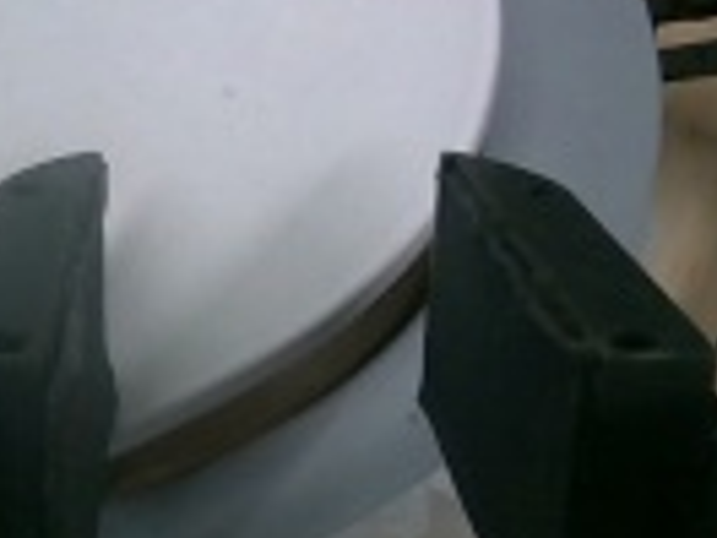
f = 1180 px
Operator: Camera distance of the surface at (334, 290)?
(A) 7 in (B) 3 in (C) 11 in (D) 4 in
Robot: (D) 4 in
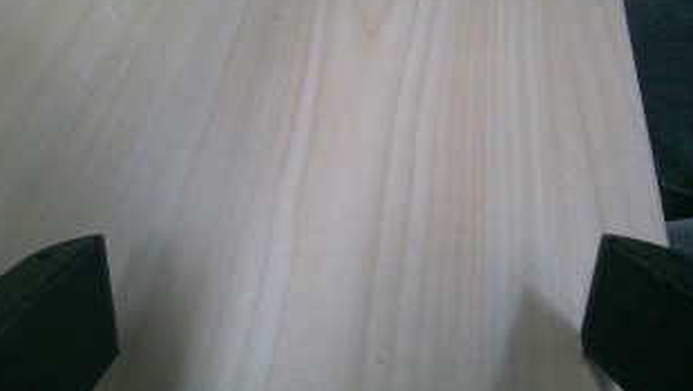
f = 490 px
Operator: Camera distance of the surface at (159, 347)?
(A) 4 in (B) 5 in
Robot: (A) 4 in
